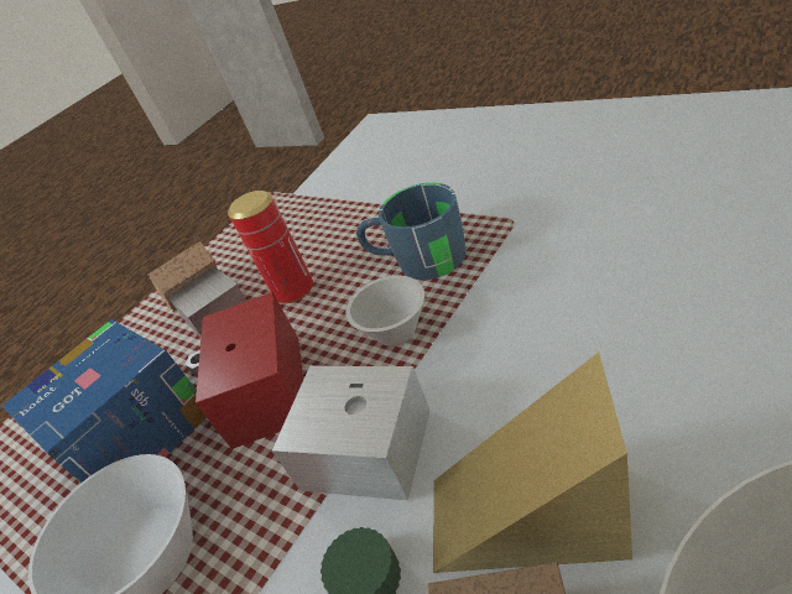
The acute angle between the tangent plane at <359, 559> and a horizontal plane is 0°.
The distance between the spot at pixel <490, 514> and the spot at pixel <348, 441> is 12.2 cm.
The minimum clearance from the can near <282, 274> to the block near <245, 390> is 6.5 cm.
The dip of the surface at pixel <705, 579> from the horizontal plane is 78°.
